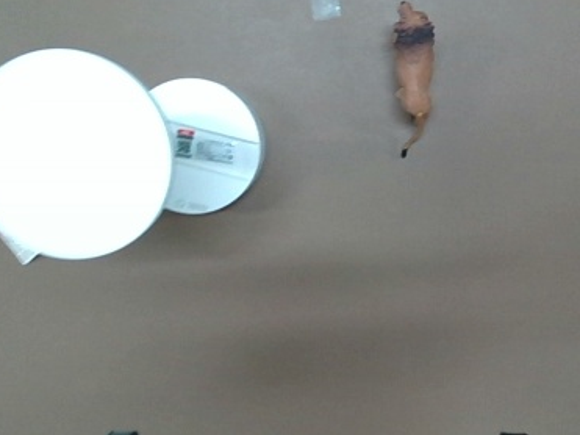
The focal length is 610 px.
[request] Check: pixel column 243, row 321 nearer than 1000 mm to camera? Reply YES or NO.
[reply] YES
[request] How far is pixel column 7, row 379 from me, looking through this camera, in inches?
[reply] 24.3
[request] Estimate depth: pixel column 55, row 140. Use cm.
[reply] 35.1
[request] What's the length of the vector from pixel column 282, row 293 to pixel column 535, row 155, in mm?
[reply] 274
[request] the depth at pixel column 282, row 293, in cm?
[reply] 58.6
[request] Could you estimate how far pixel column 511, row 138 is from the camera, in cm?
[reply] 54.8
